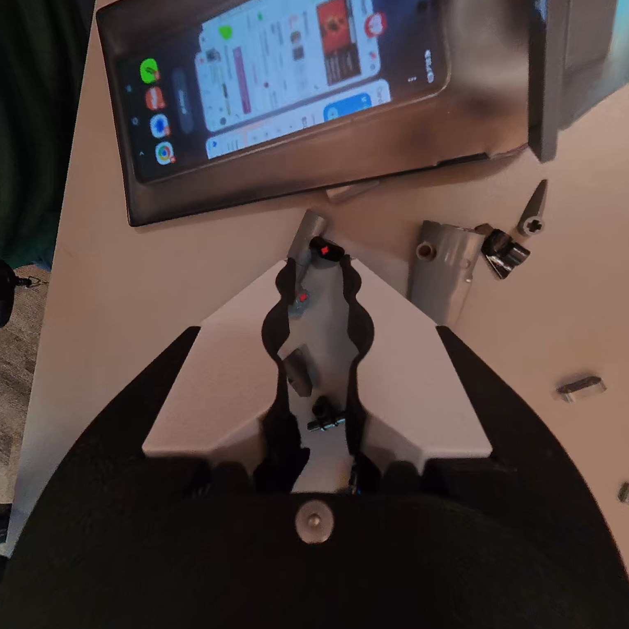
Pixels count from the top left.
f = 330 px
Depth-wise, the grey panel seen at (x=443, y=274) or the spot at (x=327, y=481): which comes first? Answer: The grey panel seen at (x=443, y=274) sits closer.
Which lies at the greater depth: the spot at (x=43, y=116) or the lit phone seen at (x=274, y=77)? Answer: The spot at (x=43, y=116) is more distant.
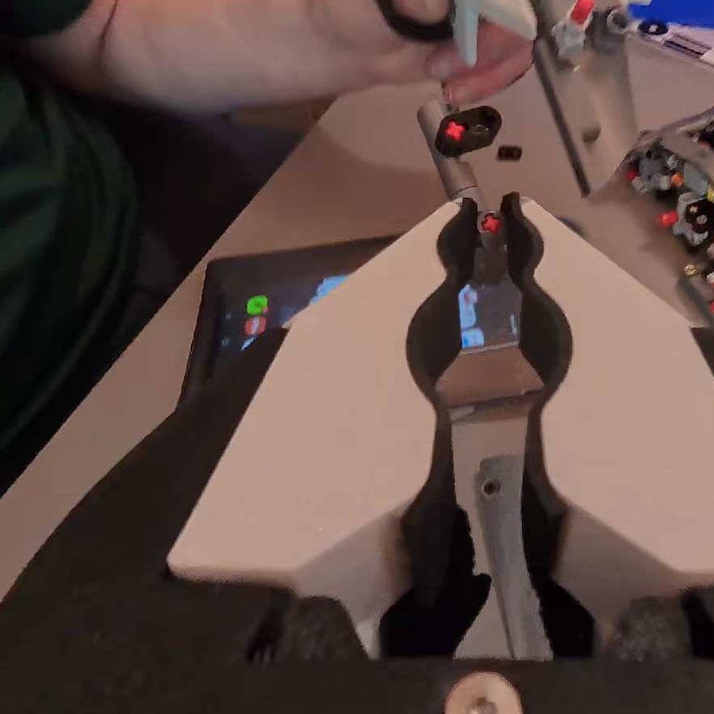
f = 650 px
Depth-wise, the spot at (x=323, y=2) or the spot at (x=431, y=260): which comes first? Answer: The spot at (x=431, y=260) sits closer.
Which lies at the greater depth: the spot at (x=624, y=508) or the spot at (x=88, y=256)? Answer: The spot at (x=88, y=256) is more distant.
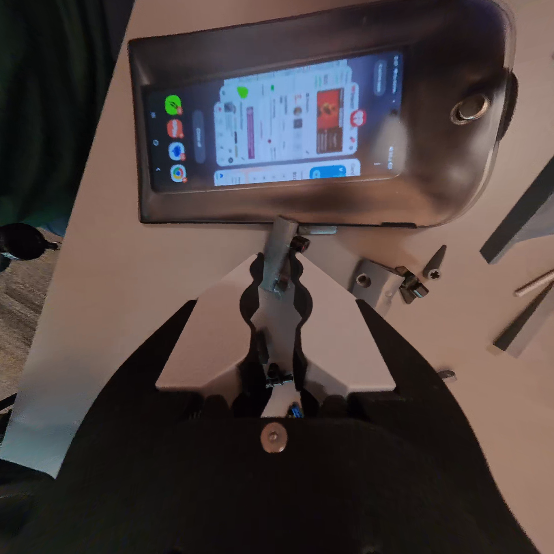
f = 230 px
Which lies at the greater depth: the black connector seen at (x=410, y=286) or the spot at (x=50, y=324)? Answer: The spot at (x=50, y=324) is more distant.
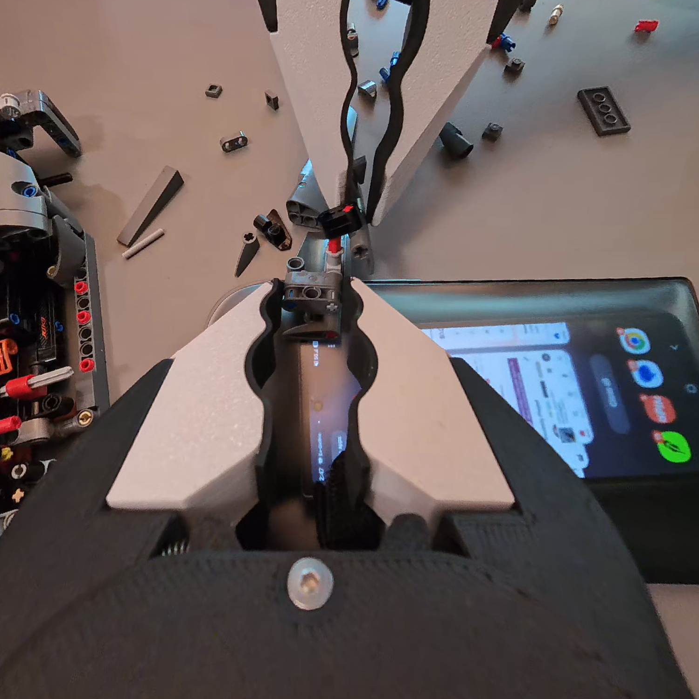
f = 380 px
Which lies at the greater depth: the phone seen at (x=583, y=398) or the spot at (x=125, y=488)? Answer: The phone seen at (x=583, y=398) is more distant.
